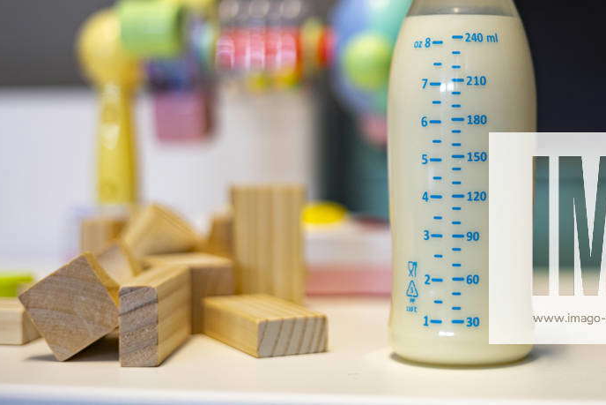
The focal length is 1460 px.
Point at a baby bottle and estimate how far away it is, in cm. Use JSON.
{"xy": [454, 98], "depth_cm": 54.0}
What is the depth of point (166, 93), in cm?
79.7
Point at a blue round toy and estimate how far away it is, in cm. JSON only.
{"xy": [368, 33], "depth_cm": 78.7}
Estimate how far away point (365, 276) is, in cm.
71.6
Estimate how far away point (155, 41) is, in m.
0.740
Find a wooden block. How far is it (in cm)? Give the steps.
Position in the image: (265, 325)
Edge pixels: (205, 315), (327, 335)
Size in pixels = √((327 - 205)² + (335 - 315)²) = 124 px
Actual size ≈ 4.8 cm
Depth = focal length × actual size / size in pixels = 1460 × 4.8 / 124 = 56.5 cm
